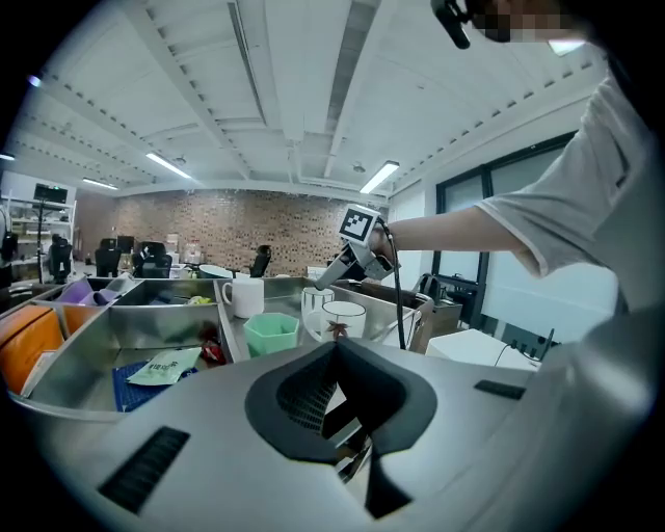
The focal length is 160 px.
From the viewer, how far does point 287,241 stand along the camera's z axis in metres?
3.433

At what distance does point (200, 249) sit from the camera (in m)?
2.925

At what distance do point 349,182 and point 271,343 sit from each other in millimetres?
3744

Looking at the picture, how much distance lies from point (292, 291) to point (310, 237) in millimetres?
3023

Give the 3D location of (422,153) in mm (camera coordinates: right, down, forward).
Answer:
(1435, -1817, 2027)

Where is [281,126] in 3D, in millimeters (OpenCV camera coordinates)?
(-752, -1980, 1738)

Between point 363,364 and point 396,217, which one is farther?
point 396,217

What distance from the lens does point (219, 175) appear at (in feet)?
9.575

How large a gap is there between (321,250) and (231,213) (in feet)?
7.518

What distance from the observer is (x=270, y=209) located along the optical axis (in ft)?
10.858

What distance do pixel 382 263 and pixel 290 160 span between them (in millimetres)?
2841

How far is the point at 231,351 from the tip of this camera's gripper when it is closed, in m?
0.122

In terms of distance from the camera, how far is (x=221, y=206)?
10.084ft

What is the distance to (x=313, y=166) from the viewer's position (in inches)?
112.20

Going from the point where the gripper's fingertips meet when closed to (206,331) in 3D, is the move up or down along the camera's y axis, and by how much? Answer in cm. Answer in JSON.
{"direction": "down", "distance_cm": 7.4}

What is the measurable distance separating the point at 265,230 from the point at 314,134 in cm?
220.5

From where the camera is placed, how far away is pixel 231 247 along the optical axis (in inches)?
126.01

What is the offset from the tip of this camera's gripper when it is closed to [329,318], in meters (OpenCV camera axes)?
(-0.014, 0.032, 0.132)

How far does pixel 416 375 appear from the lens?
0.058m

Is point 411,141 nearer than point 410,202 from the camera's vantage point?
Yes

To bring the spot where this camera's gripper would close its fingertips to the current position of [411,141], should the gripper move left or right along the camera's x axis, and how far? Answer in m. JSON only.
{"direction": "right", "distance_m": 1.142}

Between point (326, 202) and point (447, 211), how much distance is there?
2.548 metres

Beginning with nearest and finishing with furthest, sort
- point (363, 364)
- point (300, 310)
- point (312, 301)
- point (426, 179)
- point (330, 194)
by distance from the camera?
point (363, 364), point (312, 301), point (300, 310), point (426, 179), point (330, 194)

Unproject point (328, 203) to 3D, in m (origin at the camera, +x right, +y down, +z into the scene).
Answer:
(-0.118, -1.459, 3.544)

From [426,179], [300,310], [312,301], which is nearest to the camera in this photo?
[312,301]

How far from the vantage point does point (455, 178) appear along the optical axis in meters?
2.058

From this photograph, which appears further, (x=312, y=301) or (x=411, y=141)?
(x=411, y=141)
